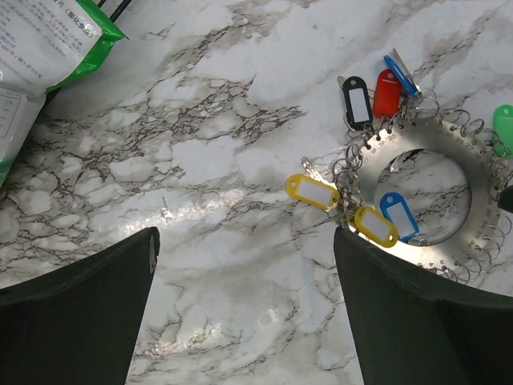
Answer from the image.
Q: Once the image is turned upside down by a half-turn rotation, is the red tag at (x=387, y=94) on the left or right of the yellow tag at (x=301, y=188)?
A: left
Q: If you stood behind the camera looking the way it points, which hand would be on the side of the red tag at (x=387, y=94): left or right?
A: right
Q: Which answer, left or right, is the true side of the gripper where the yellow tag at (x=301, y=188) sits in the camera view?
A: right
